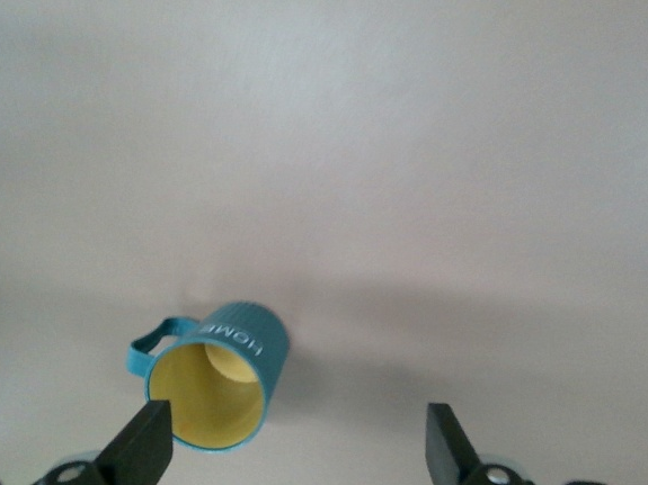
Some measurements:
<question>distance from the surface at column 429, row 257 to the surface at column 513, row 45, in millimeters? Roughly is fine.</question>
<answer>174 millimeters</answer>
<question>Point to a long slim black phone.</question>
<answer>Not in the image</answer>
